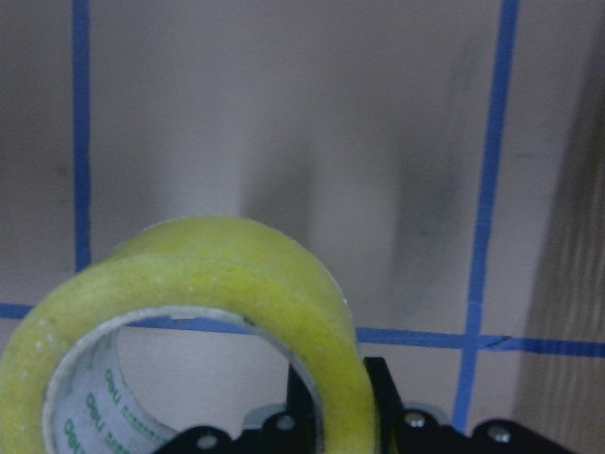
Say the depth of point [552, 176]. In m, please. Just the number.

0.260

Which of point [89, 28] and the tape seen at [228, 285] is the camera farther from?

point [89, 28]

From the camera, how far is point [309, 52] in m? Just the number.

0.249

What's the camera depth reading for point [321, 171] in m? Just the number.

0.260

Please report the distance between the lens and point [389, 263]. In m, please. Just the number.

0.270

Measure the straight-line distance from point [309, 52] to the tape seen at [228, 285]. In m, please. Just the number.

0.178

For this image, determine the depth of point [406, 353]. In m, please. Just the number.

0.280

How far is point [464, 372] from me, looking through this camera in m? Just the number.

0.282

